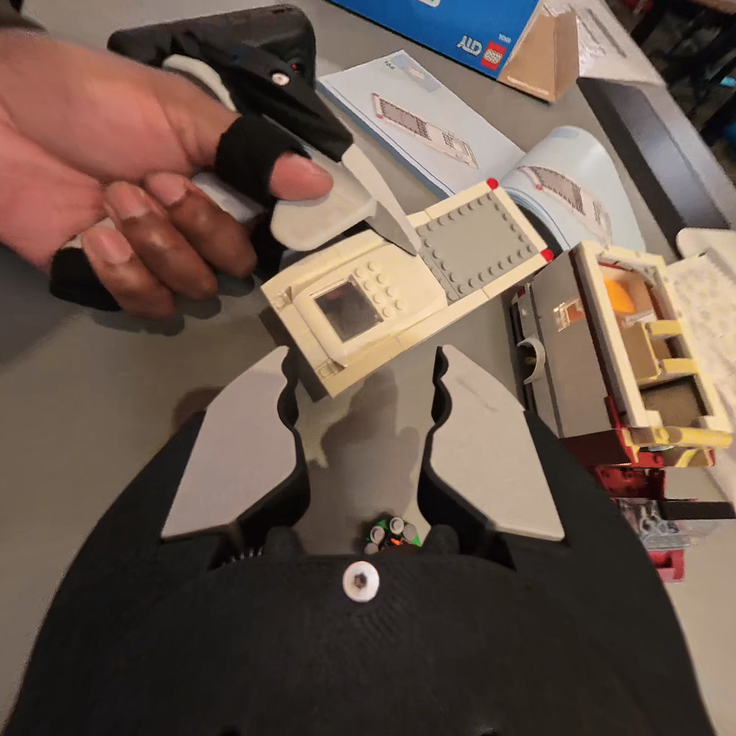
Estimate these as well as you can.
Operator: what is distance of the spot at pixel (664, 134) to the camera
(A) 27 inches
(B) 10 inches
(C) 16 inches
Robot: (C) 16 inches
Operator: Is the spot at pixel (217, 22) in front of the spot at pixel (545, 557), as seen from the camera?
(A) No
(B) Yes
Robot: (A) No
Operator: Estimate the real-world distance between the spot at pixel (285, 176) and the spot at pixel (664, 134).
(A) 22 inches
(B) 15 inches
Robot: (A) 22 inches
Operator: What's the depth to the spot at pixel (610, 547)? A rough figure will do.
Robot: 2 inches
Operator: How much further from the lens than the spot at pixel (285, 176) is the spot at pixel (711, 53)?
(A) 98 inches
(B) 52 inches
(C) 183 inches
(D) 28 inches
Robot: (A) 98 inches
Operator: What depth does the camera see the spot at pixel (257, 155) at?
(A) 5 inches
(B) 2 inches
(C) 8 inches
(D) 3 inches
Robot: (A) 5 inches
Operator: How far would I have to move to get from the spot at pixel (545, 557) to the spot at pixel (257, 155) in a straight line?
(A) 4 inches
(B) 6 inches
Robot: (B) 6 inches
